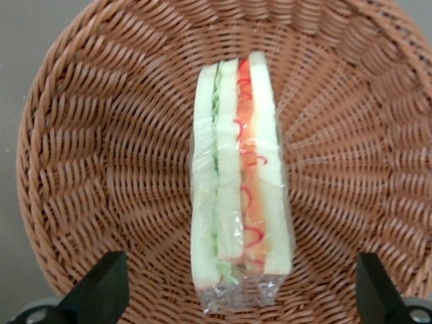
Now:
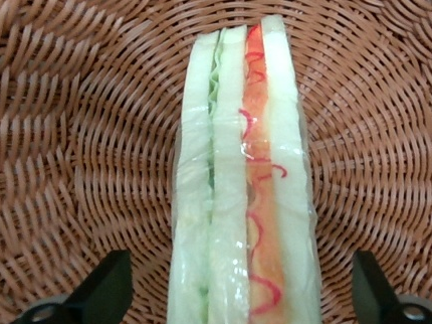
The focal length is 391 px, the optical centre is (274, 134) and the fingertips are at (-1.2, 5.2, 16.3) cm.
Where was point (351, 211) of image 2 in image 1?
[320, 197]
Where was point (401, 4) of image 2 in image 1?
[350, 42]
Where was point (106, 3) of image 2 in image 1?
[134, 44]
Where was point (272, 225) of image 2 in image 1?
[257, 193]
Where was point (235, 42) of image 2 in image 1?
[230, 72]
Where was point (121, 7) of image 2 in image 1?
[144, 46]
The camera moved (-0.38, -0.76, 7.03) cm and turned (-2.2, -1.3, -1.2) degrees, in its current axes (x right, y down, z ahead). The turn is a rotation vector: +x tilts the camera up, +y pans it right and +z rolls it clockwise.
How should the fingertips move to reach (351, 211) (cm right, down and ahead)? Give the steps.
Match in image 1: (320, 197)
Lens distortion: small
With the camera's turn undone = (320, 197) rotated by (2.2, 1.3, 1.2) degrees = (328, 183)
Shift in y = 183 - 211 = -28 px
Pixels from centre = 183 - 134 = 49 px
Depth = (focal length * move down - pixels from centre * move ahead) / shift = (391 * (-0.76) - 49 * 7.03) / (-28) = (-297.16 - 344.47) / (-28) = -641.63 / (-28) = 22.9 cm
Right of the camera = (x - centre x) * depth / focal length = (351 - 274) * 22.9 / 391 = 4.5 cm
Down from the camera = (y - centre y) * depth / focal length = (211 - 134) * 22.9 / 391 = 4.5 cm
From the fingertips = (right, down, depth) - fingertips = (4.5, 4.5, 22.9) - (-1.2, 5.2, 16.3) = (5.7, -0.7, 6.6) cm
Between the fingers? no
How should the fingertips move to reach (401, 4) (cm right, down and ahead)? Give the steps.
Match in image 1: (350, 42)
Lens distortion: small
With the camera's turn undone = (350, 42) rotated by (2.2, 1.3, 1.2) degrees = (362, 27)
Shift in x = 362 - 401 = -39 px
Pixels from centre = 362 - 274 = 88 px
Depth = (focal length * move right - pixels from centre * move ahead) / shift = (391 * (-0.38) - 88 * 7.03) / (-39) = (-148.58 - 618.64) / (-39) = -767.22 / (-39) = 19.7 cm
Right of the camera = (x - centre x) * depth / focal length = (401 - 274) * 19.7 / 391 = 6.4 cm
Down from the camera = (y - centre y) * depth / focal length = (4 - 134) * 19.7 / 391 = -6.5 cm
From the fingertips = (right, down, depth) - fingertips = (6.4, -6.5, 19.7) - (-1.2, 5.2, 16.3) = (7.6, -11.7, 3.4) cm
Between the fingers? no
